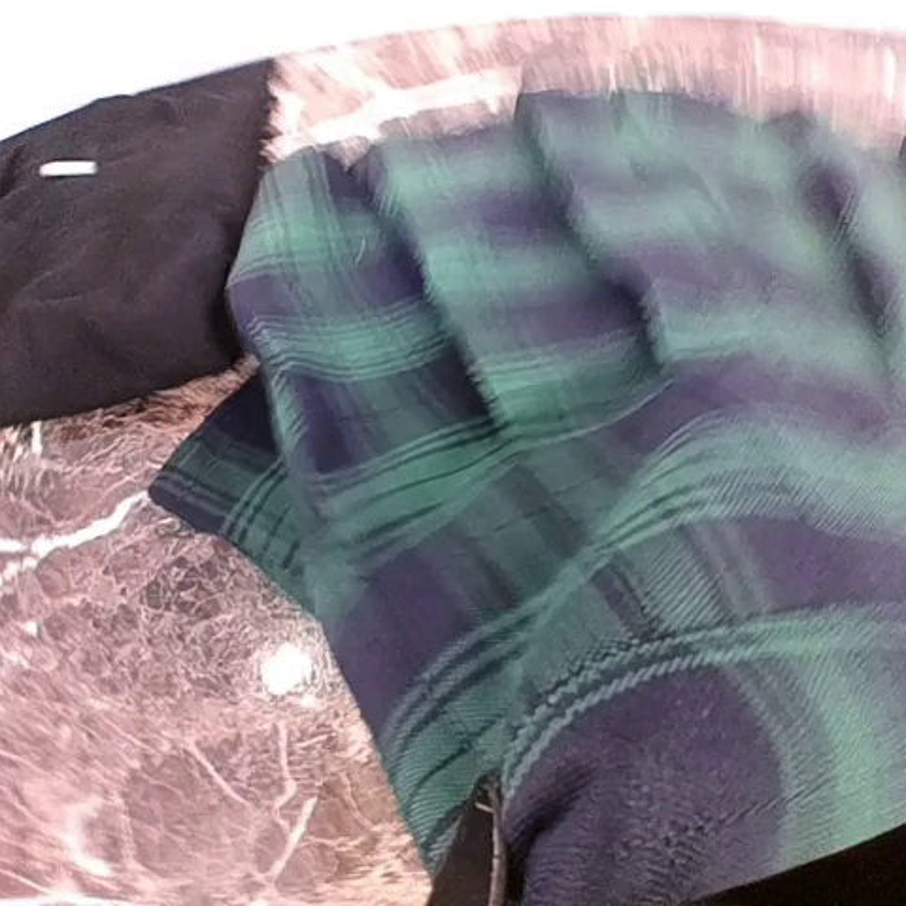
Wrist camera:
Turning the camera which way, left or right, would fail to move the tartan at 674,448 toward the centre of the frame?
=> left
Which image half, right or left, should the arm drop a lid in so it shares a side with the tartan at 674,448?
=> right
